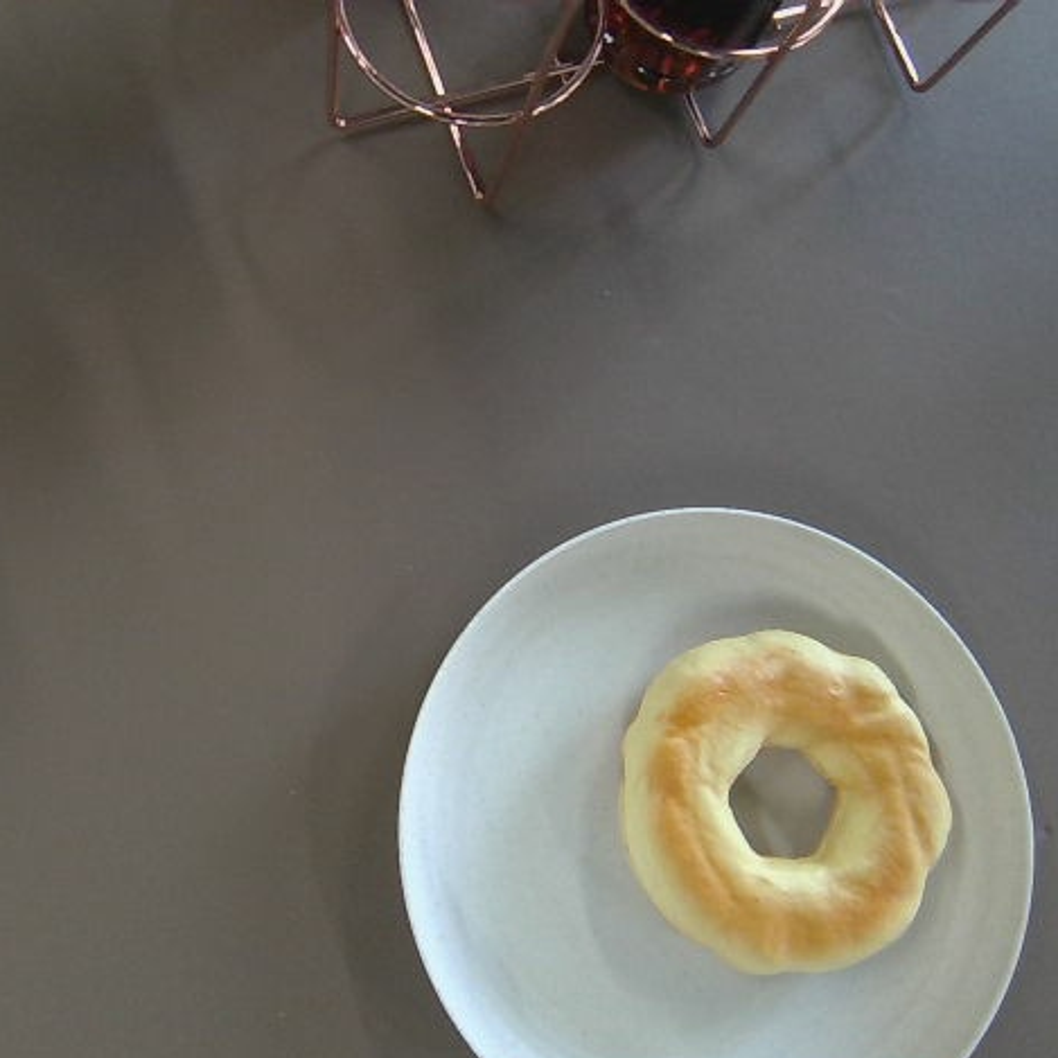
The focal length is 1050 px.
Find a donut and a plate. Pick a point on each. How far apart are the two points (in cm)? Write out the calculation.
Donut: pixel (741, 698), depth ≈ 32.4 cm
Plate: pixel (560, 971), depth ≈ 33.1 cm
Offset across the image ≈ 10.3 cm
Depth offset = 33.1 - 32.4 = 0.7 cm
Total distance = sqrt(offset across the image^2 + depth offset^2) = sqrt(10.3^2 + 0.7^2) = 10.3 cm
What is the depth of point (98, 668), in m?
0.34
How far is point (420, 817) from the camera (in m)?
0.33
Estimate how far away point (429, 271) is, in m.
0.37
